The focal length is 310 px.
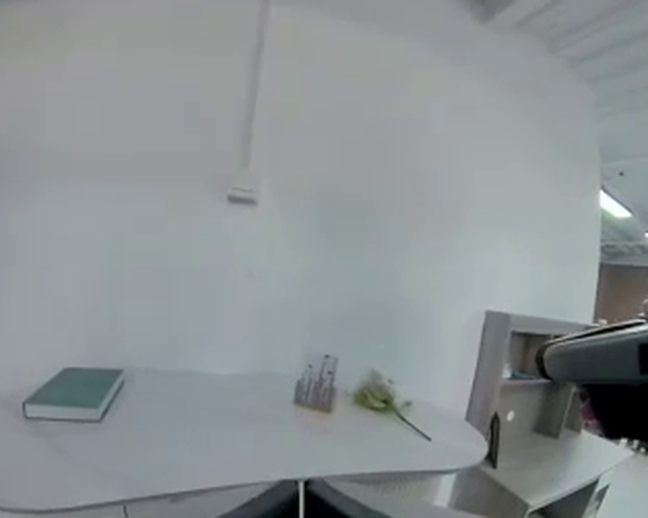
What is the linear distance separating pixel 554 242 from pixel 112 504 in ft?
5.672

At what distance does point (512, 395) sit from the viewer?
1141mm

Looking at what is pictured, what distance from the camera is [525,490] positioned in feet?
2.688

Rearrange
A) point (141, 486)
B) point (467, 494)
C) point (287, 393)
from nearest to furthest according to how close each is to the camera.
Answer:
point (141, 486), point (287, 393), point (467, 494)

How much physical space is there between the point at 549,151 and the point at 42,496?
6.461ft

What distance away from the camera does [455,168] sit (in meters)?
1.132

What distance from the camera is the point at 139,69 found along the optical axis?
2.768 feet

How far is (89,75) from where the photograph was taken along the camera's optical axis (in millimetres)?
795

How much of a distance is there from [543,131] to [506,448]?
4.730 feet

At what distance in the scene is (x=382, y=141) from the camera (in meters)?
1.052

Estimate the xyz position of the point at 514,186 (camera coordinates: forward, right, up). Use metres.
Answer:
(1.221, 0.785, 0.324)

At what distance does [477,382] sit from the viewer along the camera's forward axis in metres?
1.073

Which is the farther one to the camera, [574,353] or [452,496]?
[452,496]

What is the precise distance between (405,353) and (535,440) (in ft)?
2.979

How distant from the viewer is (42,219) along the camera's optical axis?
28.88 inches

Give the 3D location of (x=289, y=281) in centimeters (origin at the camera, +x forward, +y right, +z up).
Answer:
(93.4, -10.2, -6.6)

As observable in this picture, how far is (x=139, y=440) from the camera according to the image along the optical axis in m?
0.423

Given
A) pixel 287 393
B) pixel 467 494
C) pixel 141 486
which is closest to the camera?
pixel 141 486

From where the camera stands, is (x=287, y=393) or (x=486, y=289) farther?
(x=486, y=289)

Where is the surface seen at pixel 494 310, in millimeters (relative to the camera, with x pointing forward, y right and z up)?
(1157, 680, -182)

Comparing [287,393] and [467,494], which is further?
[467,494]

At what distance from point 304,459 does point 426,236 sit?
841 millimetres

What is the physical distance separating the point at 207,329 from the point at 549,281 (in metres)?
1.439
